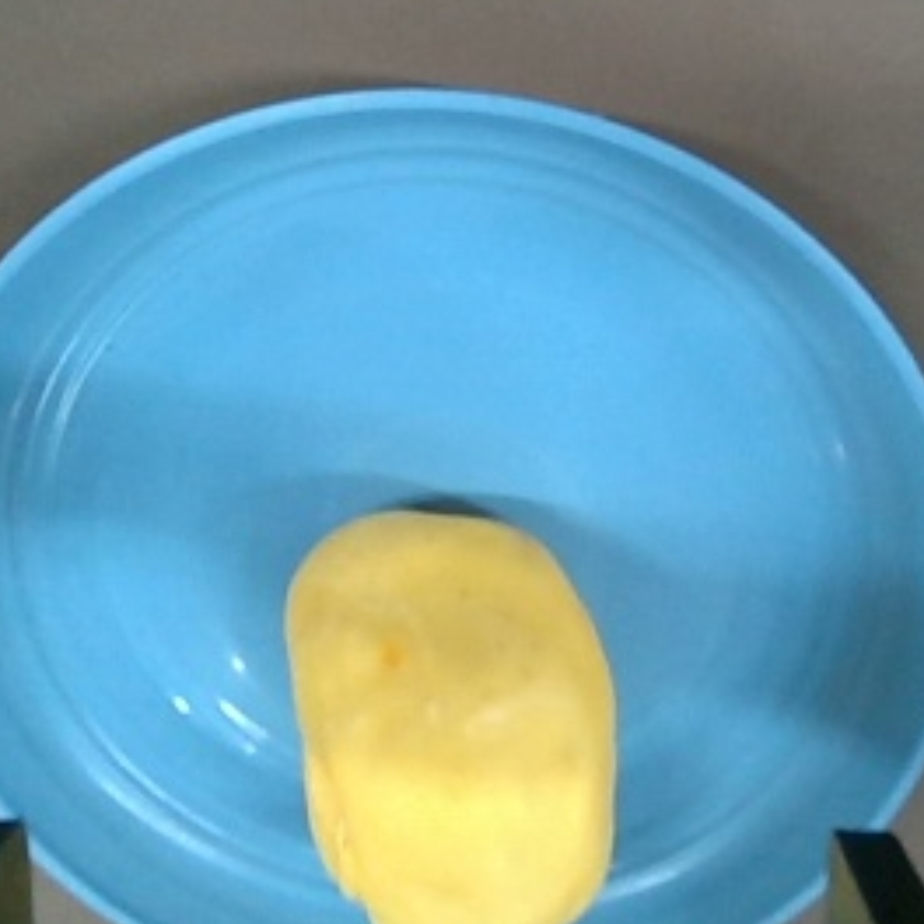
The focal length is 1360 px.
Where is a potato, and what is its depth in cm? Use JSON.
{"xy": [456, 726], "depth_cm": 23.3}
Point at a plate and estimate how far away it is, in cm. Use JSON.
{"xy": [733, 365], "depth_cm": 24.5}
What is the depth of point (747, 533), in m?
0.258
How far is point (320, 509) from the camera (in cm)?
25.9
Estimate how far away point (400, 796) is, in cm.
23.4
